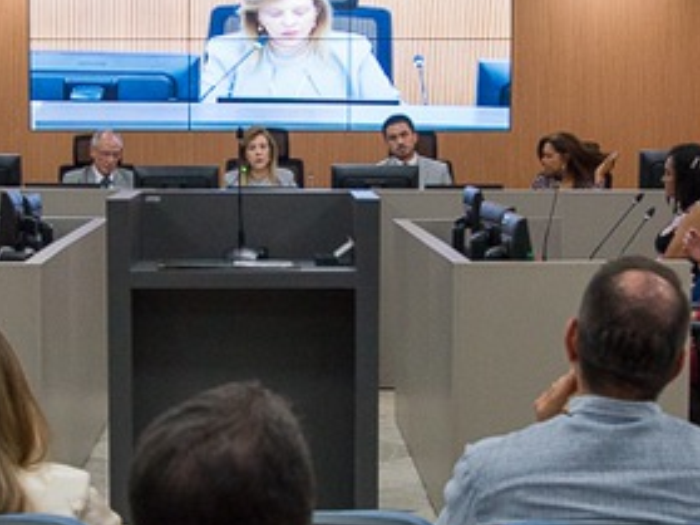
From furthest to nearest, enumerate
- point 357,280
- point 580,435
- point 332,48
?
point 332,48
point 357,280
point 580,435

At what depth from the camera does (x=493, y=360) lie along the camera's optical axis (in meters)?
5.00

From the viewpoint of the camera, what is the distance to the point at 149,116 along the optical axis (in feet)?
42.3

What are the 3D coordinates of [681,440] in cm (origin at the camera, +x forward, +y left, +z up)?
(255, -51, -27)

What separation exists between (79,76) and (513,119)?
351cm

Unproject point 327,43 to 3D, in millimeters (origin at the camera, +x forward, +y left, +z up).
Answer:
(12661, 179, 1685)

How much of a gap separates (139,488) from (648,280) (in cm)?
145

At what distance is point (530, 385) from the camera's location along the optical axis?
5.03m

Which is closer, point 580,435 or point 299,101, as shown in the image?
point 580,435

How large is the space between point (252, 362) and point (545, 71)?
7990 millimetres

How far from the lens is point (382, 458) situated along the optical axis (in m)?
6.66

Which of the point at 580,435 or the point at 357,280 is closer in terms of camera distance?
the point at 580,435

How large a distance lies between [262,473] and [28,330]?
343cm

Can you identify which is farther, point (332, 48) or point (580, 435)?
point (332, 48)

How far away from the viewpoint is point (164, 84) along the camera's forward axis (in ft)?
42.3

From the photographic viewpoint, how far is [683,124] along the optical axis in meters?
13.4

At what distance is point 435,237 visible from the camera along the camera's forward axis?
6.55 m

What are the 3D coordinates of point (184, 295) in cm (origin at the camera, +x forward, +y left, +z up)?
(563, 57, -11)

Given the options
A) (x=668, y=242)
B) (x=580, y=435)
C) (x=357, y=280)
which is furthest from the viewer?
(x=668, y=242)

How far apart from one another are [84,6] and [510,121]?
354 cm

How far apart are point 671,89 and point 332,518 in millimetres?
11486

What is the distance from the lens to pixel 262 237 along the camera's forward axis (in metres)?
6.39

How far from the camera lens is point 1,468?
2.53 m
